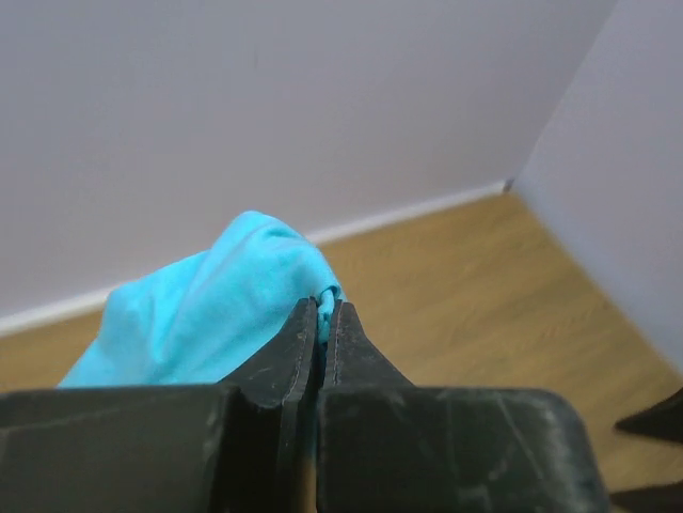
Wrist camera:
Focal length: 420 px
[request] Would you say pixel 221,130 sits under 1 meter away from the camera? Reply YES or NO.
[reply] YES
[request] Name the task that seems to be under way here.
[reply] Picking up or handling a cloth.
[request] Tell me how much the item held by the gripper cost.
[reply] The photo can't show what it cost, so I can't tell.
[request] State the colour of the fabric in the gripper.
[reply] The fabric is bright turquoise blue.
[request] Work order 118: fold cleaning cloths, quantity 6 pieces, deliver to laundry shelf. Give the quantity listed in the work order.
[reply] 6 pieces
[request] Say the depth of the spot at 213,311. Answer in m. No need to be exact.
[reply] 0.15
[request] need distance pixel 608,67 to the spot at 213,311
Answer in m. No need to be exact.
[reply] 0.74
